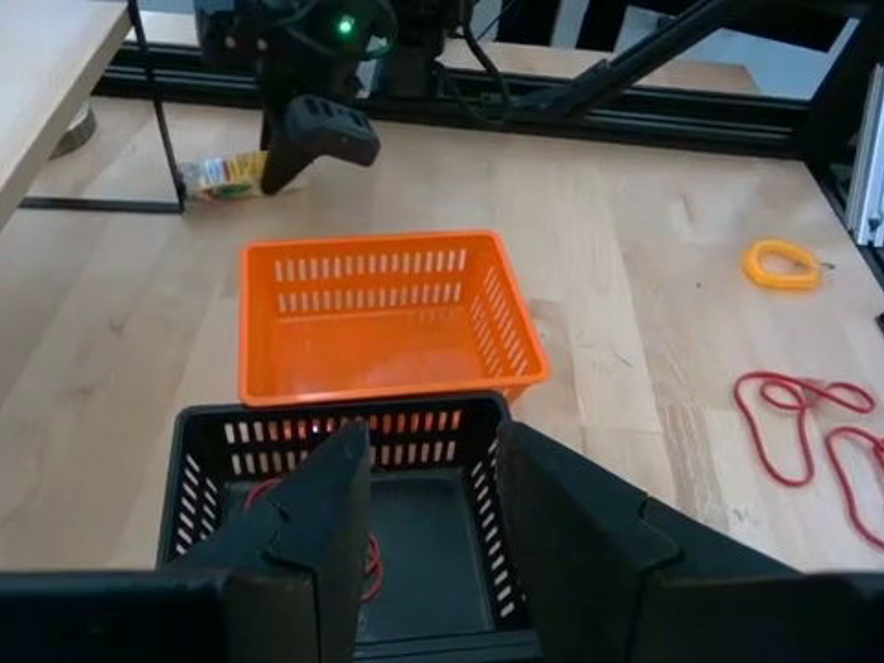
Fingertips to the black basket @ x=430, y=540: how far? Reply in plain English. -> The distance from the fingertips to the black basket @ x=430, y=540 is 20.4 centimetres.
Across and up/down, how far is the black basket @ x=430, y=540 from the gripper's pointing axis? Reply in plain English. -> In gripper coordinates, pointing the fingers straight at the black basket @ x=430, y=540 calls for a shift of 1.7 centimetres right and 14.0 centimetres down.
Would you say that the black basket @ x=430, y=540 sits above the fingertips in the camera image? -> No.
